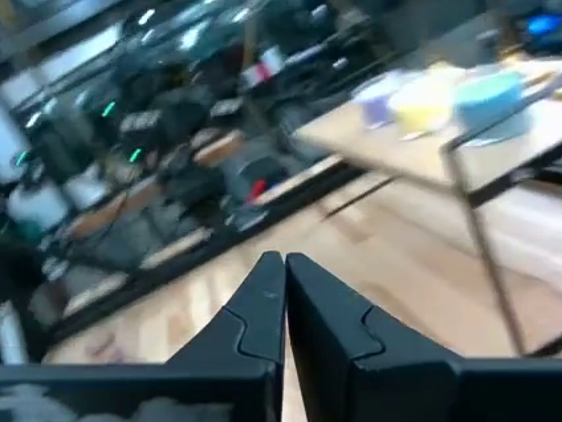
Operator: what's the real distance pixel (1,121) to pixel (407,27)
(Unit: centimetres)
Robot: 229.6 centimetres
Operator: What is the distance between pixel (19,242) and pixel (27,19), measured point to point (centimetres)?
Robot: 210.6 centimetres
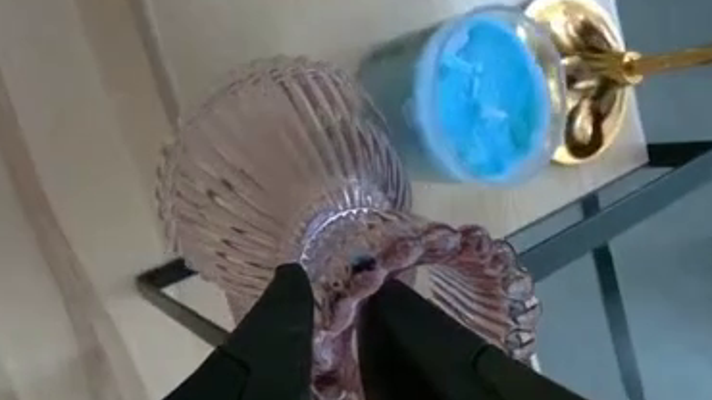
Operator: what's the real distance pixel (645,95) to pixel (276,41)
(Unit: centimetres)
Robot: 197.6 centimetres
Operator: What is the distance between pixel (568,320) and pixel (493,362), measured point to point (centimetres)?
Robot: 181.9 centimetres
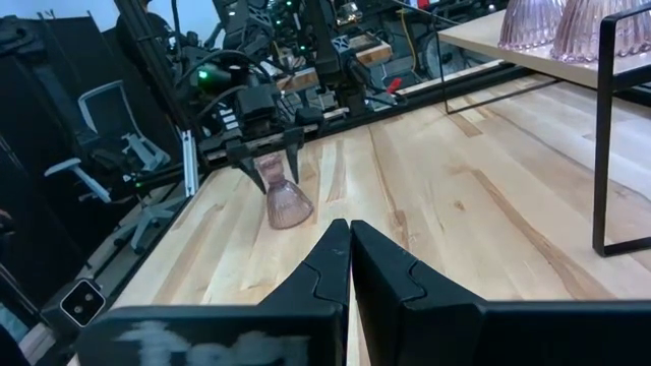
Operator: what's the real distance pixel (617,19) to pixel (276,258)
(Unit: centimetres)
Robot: 36.0 centimetres
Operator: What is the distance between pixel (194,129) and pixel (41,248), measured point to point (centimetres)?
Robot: 202.7 centimetres
